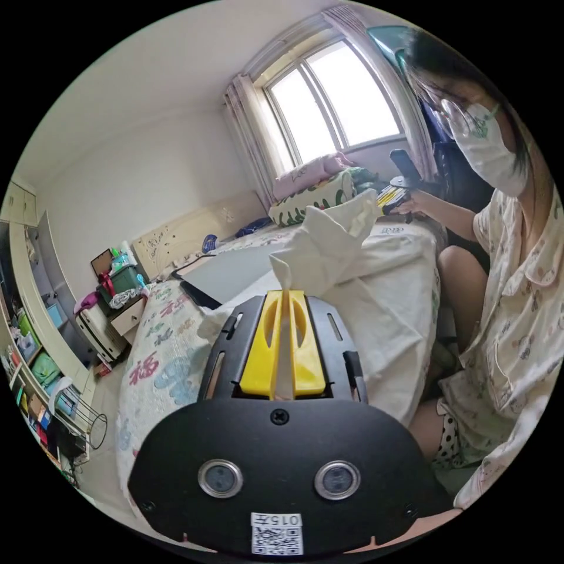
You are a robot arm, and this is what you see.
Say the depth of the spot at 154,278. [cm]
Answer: Depth: 219.0 cm.
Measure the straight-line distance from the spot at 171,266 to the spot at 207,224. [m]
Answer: It's about 1.038 m.
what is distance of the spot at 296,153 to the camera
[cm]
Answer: It's roughly 231.5 cm from the lens.
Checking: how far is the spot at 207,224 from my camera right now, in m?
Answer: 2.685 m or so.
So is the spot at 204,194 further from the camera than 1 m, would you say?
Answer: Yes
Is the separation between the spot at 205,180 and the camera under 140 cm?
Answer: No
